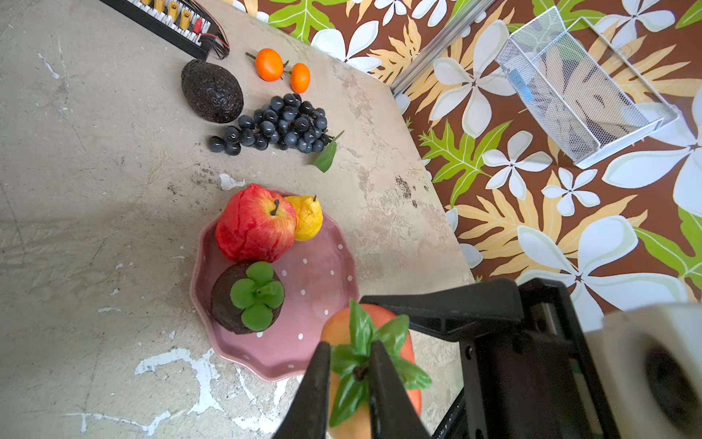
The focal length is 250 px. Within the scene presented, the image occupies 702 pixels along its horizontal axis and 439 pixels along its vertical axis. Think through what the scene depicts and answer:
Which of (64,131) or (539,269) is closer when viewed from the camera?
(64,131)

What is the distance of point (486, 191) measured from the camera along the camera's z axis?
2.172ft

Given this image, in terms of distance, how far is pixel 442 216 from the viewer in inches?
25.35

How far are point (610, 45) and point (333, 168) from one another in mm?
585

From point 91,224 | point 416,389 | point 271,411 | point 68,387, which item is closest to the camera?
point 416,389

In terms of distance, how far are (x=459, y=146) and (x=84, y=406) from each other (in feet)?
2.606

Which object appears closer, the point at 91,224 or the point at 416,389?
the point at 416,389

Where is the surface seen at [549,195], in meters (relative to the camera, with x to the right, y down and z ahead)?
(0.461, -0.047, 0.566)

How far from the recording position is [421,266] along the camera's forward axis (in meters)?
0.493

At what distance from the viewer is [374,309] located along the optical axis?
0.416 feet

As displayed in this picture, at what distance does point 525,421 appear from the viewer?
0.109 metres

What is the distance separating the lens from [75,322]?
0.583 feet

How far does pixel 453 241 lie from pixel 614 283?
31.0 centimetres

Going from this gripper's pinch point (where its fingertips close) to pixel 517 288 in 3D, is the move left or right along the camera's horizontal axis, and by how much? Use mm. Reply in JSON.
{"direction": "right", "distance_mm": 85}

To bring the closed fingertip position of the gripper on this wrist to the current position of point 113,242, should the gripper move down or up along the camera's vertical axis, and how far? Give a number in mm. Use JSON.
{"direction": "up", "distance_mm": 30}

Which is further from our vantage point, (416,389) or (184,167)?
(184,167)

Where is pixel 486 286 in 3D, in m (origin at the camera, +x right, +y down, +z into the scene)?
(0.071, 0.033, 0.127)

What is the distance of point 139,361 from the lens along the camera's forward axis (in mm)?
191

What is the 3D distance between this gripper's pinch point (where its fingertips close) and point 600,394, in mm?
106

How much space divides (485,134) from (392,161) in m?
0.282

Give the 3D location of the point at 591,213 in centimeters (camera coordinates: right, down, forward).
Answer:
(51.0, -0.7, 51.7)

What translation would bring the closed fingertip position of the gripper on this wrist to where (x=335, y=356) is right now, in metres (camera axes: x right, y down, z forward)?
(-0.006, 0.003, 0.006)

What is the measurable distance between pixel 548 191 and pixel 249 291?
0.663 metres

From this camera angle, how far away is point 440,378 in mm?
407

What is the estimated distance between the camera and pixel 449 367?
0.431 metres

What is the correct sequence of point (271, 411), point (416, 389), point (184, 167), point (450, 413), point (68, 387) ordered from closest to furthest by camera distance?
1. point (416, 389)
2. point (68, 387)
3. point (271, 411)
4. point (184, 167)
5. point (450, 413)

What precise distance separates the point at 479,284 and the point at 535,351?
33 mm
